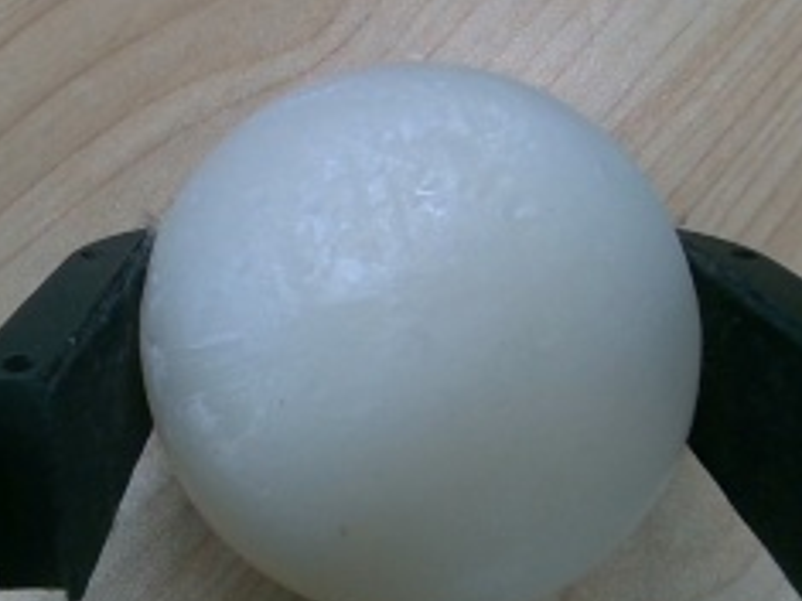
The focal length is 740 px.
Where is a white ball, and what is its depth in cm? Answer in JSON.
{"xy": [421, 312], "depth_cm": 7.0}
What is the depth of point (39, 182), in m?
0.12
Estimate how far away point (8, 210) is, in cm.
12.2
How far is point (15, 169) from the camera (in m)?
0.12
